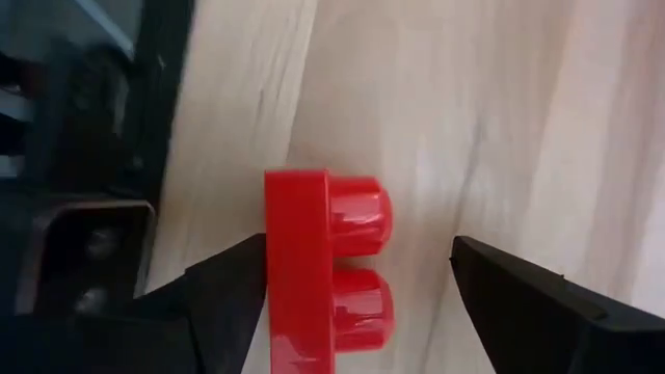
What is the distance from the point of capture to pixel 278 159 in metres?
0.125

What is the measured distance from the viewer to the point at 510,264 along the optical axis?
81mm

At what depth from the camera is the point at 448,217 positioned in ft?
0.413

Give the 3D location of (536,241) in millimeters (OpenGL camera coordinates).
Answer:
(77, -20, -126)

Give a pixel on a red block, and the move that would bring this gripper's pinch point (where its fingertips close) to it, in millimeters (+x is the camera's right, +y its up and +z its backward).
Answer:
[327,271], offset (-12, -2, 25)

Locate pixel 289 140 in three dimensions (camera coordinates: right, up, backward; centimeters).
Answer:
(-1.7, 1.8, -12.5)

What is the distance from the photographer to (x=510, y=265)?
0.080 m

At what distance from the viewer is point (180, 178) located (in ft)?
0.406

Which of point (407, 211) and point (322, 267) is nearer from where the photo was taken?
point (322, 267)

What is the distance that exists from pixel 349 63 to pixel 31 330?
0.375 ft

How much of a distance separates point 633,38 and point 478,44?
58 mm

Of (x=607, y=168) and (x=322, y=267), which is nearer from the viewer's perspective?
(x=322, y=267)

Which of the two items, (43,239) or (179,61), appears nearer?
(43,239)

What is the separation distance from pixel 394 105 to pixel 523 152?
2.03 inches

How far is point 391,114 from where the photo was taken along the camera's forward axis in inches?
4.90

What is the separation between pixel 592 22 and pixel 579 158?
51 millimetres

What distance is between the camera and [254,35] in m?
0.124

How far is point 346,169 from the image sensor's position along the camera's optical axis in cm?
12.5
